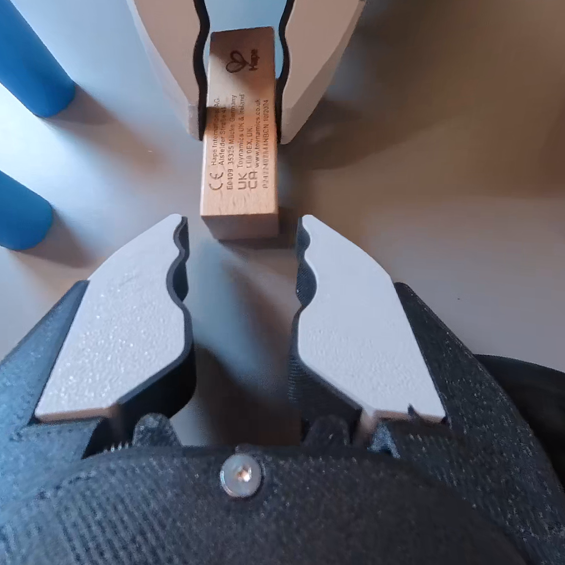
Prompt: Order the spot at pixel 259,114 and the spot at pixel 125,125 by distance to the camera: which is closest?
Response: the spot at pixel 259,114

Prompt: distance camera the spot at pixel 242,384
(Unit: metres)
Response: 0.142 m

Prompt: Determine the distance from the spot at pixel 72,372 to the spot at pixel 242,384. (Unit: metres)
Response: 0.083 m

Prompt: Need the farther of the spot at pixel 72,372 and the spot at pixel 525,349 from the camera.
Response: the spot at pixel 525,349

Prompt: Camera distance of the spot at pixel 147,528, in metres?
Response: 0.047 m

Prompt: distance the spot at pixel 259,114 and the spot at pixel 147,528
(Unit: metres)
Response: 0.133 m

